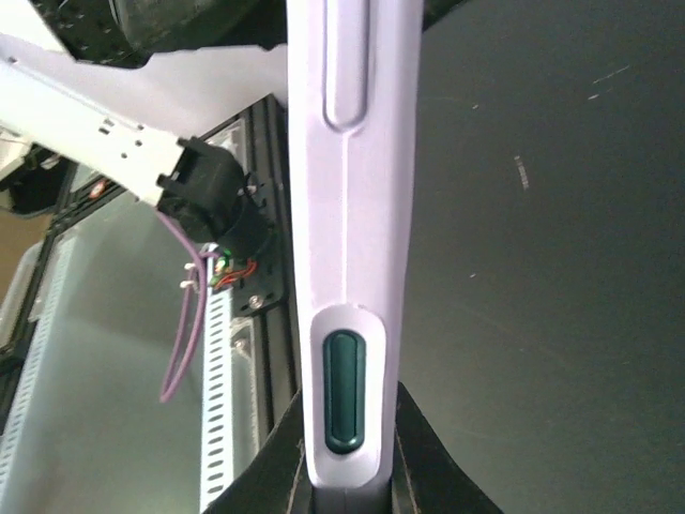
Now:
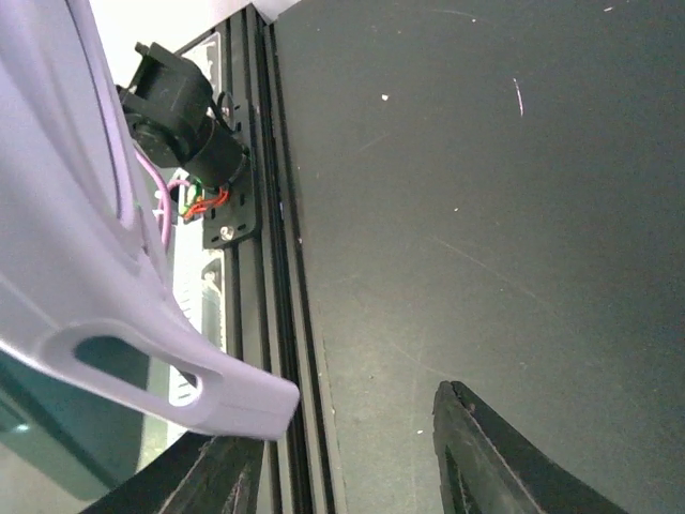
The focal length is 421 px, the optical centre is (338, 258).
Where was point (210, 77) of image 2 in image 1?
[238, 160]
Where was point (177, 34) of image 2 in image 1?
[204, 121]
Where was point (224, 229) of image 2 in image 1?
[253, 298]
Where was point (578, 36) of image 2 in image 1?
[568, 121]
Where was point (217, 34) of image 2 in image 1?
[241, 120]
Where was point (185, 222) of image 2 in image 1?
[214, 292]
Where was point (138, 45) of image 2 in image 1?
[180, 139]
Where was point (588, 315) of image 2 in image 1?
[603, 372]
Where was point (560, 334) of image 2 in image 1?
[579, 391]
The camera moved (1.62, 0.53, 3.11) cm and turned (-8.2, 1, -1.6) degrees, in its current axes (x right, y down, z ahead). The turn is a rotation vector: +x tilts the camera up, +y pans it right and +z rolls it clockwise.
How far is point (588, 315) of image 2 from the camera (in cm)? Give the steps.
Match in image 1: (603, 372)
Lens distortion: small
With the camera's turn undone = (603, 372) rotated by (8.2, -1, 1.6) degrees = (583, 315)
Parallax in x = 583 - 588 = -5 px, too small to triangulate
Depth ≈ 27.1 cm
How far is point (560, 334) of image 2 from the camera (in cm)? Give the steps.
Match in image 1: (579, 391)
Lens distortion: small
With the camera's turn undone = (579, 391) rotated by (8.2, -1, 1.6) degrees = (558, 332)
Parallax in x = 558 - 560 = -2 px, too small to triangulate
Depth ≈ 27.4 cm
